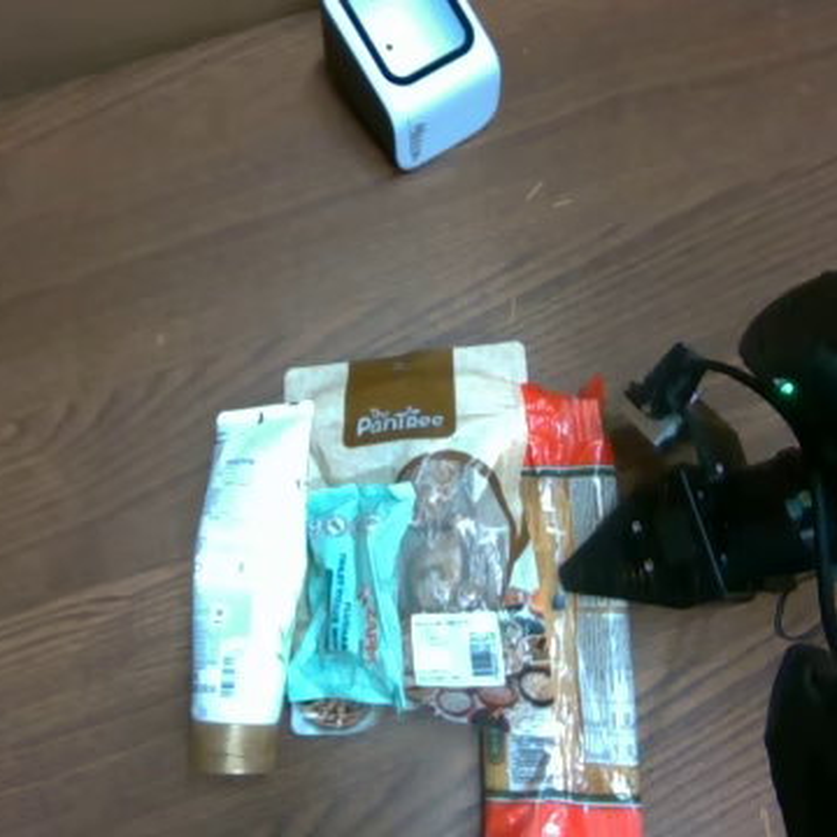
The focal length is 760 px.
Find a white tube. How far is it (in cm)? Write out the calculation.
Pixel: (249, 545)
Edges: (240, 774), (257, 407)
Size in pixels = sqrt((257 - 240)^2 + (774 - 407)^2) = 367 px
Actual size ≈ 21.6 cm
Distance = focal length * actual size / size in pixels = 760 * 21.6 / 367 = 44.7 cm
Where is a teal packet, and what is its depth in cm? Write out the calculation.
Pixel: (347, 654)
Edges: (346, 698), (355, 487)
Size in pixels = sqrt((355 - 346)^2 + (698 - 487)^2) = 211 px
Actual size ≈ 12.0 cm
Distance = focal length * actual size / size in pixels = 760 * 12.0 / 211 = 43.2 cm
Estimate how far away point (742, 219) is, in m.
0.544
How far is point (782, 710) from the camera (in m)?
0.085
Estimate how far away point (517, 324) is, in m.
0.522
